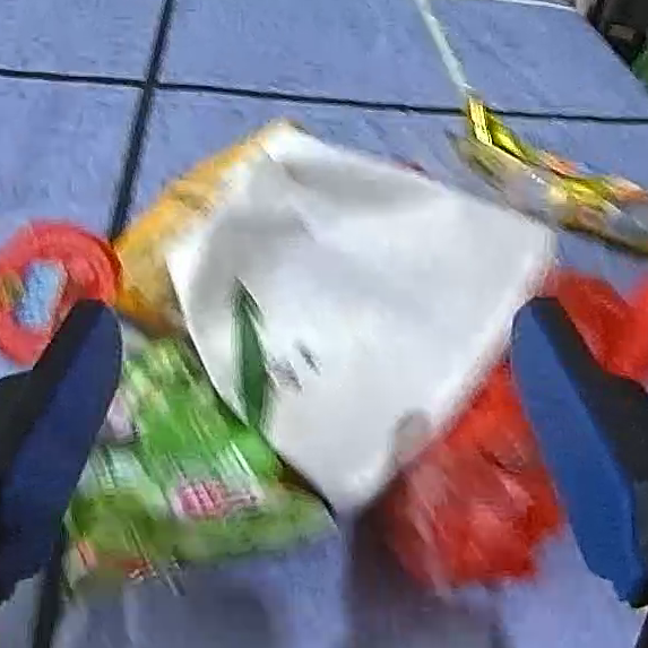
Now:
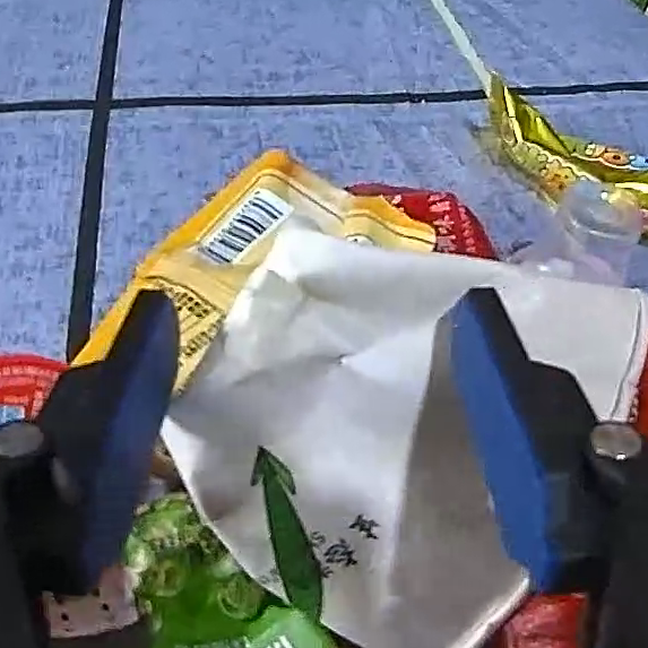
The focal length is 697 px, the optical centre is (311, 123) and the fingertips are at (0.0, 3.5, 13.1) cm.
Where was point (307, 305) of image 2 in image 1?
[289, 186]
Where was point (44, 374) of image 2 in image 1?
[88, 245]
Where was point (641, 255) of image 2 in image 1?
[583, 247]
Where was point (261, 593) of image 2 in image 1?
[227, 415]
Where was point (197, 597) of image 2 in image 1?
[177, 419]
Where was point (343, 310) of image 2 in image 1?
[315, 194]
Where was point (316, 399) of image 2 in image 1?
[286, 258]
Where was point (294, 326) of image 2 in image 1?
[278, 201]
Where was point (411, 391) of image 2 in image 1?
[358, 262]
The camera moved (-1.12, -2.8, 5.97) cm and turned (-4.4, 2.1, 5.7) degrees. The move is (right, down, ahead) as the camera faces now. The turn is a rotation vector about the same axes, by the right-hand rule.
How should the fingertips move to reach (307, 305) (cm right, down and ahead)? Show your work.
In image 1: (289, 186)
Lens distortion: small
Corrected for the turn = (289, 186) rotated by (4.4, -2.1, -5.7) degrees = (267, 136)
Shift in y = 136 - 305 = -169 px
Pixels from centre = 136 - 123 = 13 px
Depth = (focal length · move down - pixels from centre · move ahead) / shift = (697 · (-2.8) - 13 · 5.97) / (-169) = (-1951.6 - 77.61) / (-169) = -2029.21 / (-169) = 12.0 cm
Right of the camera = (x - centre x) · depth / focal length = (307 - 311) · 12.0 / 697 = -0.1 cm
Down from the camera = (y - centre y) · depth / focal length = (305 - 123) · 12.0 / 697 = 3.1 cm
From the fingertips = (right, down, depth) - fingertips = (-0.1, 3.1, 12.0) - (0.0, 3.5, 13.1) = (-0.1, -0.4, -1.1) cm
If I closed now, would that point be between the fingertips? yes
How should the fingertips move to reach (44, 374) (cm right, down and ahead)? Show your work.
In image 1: (88, 245)
Lens distortion: too large to triangulate
Depth ≈ 13.8 cm
Right of the camera ≈ -5.9 cm
Down from the camera ≈ 5.5 cm
From the fingertips = (right, down, depth) - fingertips = (-5.9, 5.5, 13.8) - (0.0, 3.5, 13.1) = (-5.9, 2.0, 0.7) cm
If I closed now, would that point be between the fingertips? no
